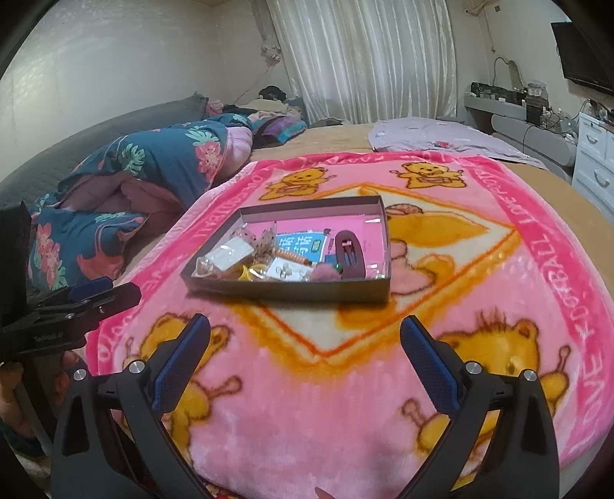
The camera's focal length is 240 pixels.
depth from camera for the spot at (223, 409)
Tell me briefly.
Around 18.6 cm.
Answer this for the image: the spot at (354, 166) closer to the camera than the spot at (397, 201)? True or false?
False
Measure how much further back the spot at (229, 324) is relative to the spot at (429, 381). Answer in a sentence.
The gap is 20.6 cm.
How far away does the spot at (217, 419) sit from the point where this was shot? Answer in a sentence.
That's 17.9 cm.
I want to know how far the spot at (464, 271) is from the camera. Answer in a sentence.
It's 26.8 cm away.
